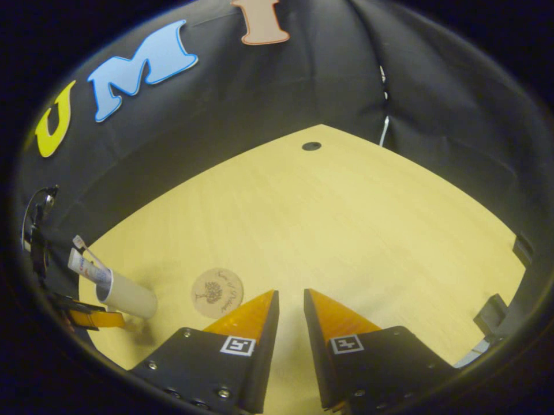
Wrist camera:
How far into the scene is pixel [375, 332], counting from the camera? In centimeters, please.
6.2 centimeters
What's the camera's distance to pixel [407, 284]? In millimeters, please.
192 millimeters
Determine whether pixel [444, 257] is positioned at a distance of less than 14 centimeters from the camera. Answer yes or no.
no
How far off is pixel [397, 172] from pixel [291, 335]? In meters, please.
0.418 meters
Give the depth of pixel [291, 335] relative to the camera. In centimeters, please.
19.3 centimeters
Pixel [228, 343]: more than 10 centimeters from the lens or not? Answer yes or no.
no
